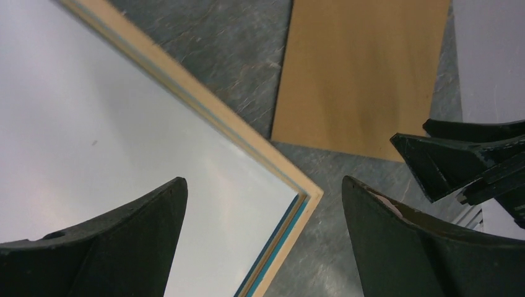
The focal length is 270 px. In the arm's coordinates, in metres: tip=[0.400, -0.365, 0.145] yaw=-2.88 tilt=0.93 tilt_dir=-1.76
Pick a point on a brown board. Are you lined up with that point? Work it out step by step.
Brown board: pixel (363, 46)
Where the gripper would land if it went straight down: (197, 159)
Offset right in the image ≈ 0.226 m
Offset up in the image ≈ 0.139 m
Image right, in the arm's axes = (cos(yaw), sin(yaw)) = (cos(-2.88), sin(-2.88)) = (-0.966, -0.259)
Image up, in the arm's axes = (-sin(yaw), cos(yaw)) = (0.259, -0.966)
Move = offset right × image right + offset up × image up = 0.226 × (-0.966, -0.259) + 0.139 × (0.259, -0.966) = (-0.182, -0.193) m
Target = tip + move = (0.400, -0.365) + (-0.182, -0.193) = (0.218, -0.558) m
Distance to move = √((-0.182)² + (-0.193)²) = 0.265 m
Lined up (within 0.02 m)? 0.265 ≥ 0.02, so no
